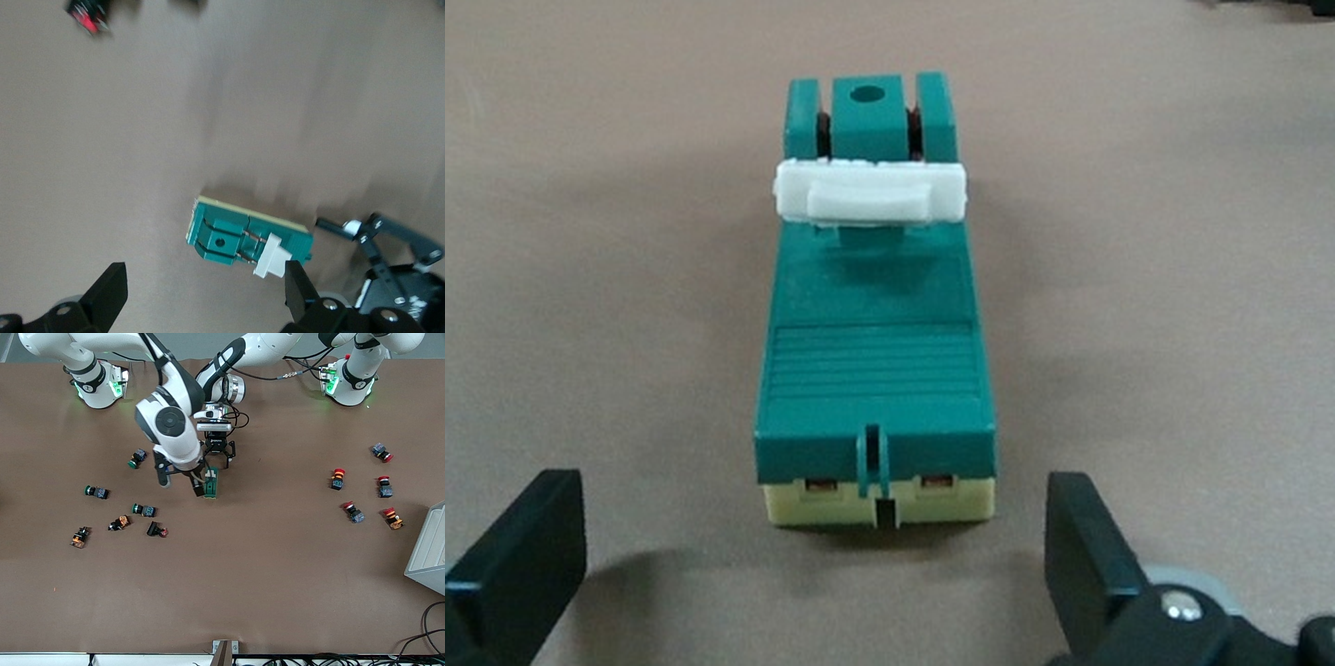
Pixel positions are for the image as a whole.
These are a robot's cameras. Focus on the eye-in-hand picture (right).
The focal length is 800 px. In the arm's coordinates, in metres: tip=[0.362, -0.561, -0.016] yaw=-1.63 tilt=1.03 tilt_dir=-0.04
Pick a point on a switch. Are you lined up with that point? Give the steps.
Switch: pixel (875, 334)
Going straight down, the gripper lands at: (814, 518)
Gap right in the image ≈ 0.015 m
Gap up in the image ≈ 0.016 m
Image right, in the arm's axes = (cos(yaw), sin(yaw)) = (cos(-1.63), sin(-1.63)) = (-0.059, -0.998)
Image up, in the arm's axes = (-sin(yaw), cos(yaw)) = (0.998, -0.059)
Move = gap right × image right + gap up × image up = 0.015 × (-0.059, -0.998) + 0.016 × (0.998, -0.059) = (0.015, -0.016) m
Goal = tip + move = (0.362, -0.561) + (0.015, -0.016) = (0.377, -0.577) m
Length of the move = √(0.015² + (-0.016)²) = 0.022 m
Lined up (within 0.02 m)? 0.022 ≥ 0.02, so no
